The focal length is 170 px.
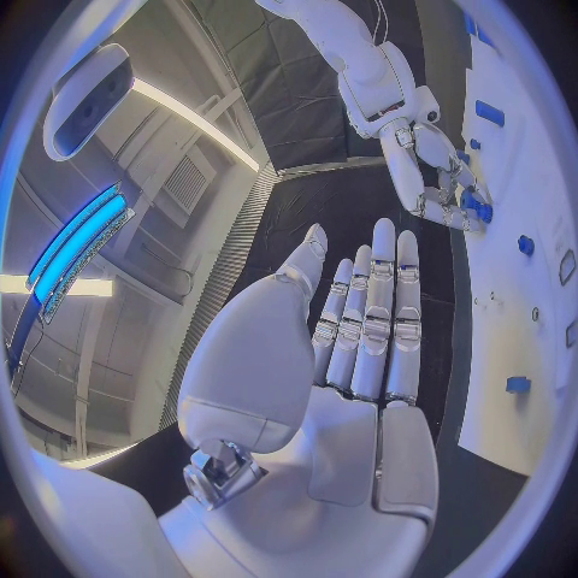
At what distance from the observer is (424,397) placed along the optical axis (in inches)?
16.80

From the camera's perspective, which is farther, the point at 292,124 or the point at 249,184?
the point at 249,184

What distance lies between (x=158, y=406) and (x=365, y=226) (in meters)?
2.146

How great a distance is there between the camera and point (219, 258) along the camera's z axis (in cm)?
154.3

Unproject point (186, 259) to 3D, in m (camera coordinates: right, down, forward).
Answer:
(-1.299, -0.308, 1.710)

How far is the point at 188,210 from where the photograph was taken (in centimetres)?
168.1

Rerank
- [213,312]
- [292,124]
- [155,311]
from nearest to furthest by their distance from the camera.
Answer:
1. [292,124]
2. [213,312]
3. [155,311]

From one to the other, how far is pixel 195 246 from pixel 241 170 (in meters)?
1.137

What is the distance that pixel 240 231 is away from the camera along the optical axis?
1518 mm

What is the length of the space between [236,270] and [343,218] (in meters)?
0.894

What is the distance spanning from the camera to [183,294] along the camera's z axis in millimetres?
1549

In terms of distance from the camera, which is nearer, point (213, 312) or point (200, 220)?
point (213, 312)

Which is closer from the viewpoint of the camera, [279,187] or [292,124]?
[292,124]

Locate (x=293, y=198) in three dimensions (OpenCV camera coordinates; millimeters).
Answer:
(6, -612, 1246)

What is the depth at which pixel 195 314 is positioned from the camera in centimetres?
140.2

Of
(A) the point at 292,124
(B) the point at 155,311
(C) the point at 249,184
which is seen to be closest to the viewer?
(A) the point at 292,124

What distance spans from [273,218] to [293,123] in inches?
25.01

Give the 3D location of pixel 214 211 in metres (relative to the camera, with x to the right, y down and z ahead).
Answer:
(-0.999, -0.823, 1.849)

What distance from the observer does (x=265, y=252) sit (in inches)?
46.53

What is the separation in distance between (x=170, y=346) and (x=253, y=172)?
200.4 cm

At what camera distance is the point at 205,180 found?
178.8 centimetres

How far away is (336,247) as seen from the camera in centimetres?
87.2

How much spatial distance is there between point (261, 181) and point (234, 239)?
0.673 meters
